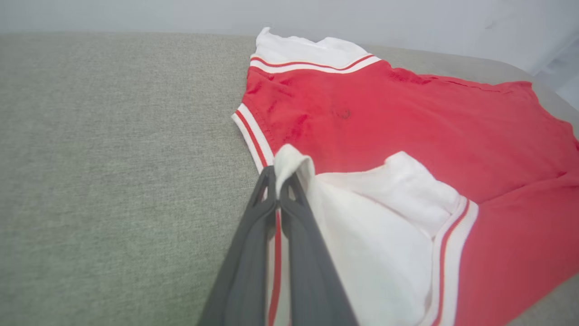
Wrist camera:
Can you tell how far pixel [115, 185] is from the camera, in cm? Answer in a sentence.
I'd say 13.3 cm.
Taking pixel [82, 306] as the closer one, how much farther is pixel [521, 50], in cm? Answer in a sentence.
Pixel [521, 50] sits 61.0 cm further back.
Pixel [125, 187] and pixel [68, 244]: which of them is farther from the lens? Answer in a sentence.
Pixel [125, 187] is the more distant one.
